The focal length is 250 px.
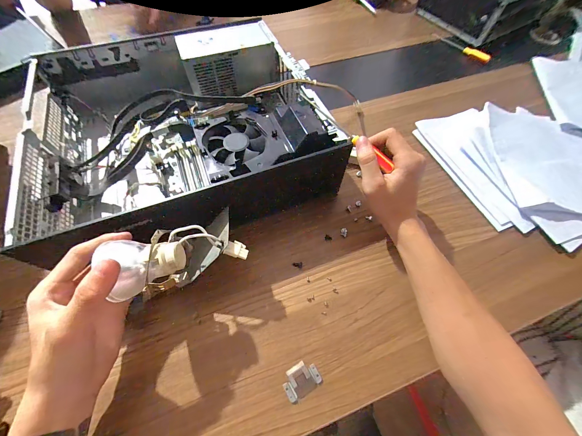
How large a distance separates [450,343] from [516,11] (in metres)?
0.813

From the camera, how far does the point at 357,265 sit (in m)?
0.326

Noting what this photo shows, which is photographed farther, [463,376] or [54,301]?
[463,376]

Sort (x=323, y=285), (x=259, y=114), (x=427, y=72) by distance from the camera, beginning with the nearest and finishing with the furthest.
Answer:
(x=323, y=285), (x=259, y=114), (x=427, y=72)

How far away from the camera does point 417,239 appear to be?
0.283 metres

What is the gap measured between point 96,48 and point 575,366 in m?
0.961

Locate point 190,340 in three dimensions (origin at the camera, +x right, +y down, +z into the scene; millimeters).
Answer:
(-115, 140, 280)

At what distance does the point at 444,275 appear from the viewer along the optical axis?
0.267 m

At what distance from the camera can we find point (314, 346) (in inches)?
10.95

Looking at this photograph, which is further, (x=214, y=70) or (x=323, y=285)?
(x=214, y=70)

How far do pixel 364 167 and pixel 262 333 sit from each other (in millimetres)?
224

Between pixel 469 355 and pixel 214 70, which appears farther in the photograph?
pixel 214 70

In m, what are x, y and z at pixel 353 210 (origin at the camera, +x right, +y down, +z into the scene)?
(0.093, -0.011, 0.364)

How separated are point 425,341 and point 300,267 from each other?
0.165 m

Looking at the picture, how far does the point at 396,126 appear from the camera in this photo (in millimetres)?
481

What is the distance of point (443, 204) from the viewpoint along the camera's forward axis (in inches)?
14.90

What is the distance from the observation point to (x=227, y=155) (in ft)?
1.055

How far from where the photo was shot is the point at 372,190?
276 mm

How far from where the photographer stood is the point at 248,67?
0.417m

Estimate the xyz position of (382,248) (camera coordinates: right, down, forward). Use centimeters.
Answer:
(12.6, 4.3, 33.8)

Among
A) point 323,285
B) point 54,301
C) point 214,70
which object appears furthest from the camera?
point 214,70

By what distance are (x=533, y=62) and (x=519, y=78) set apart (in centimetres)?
4.5
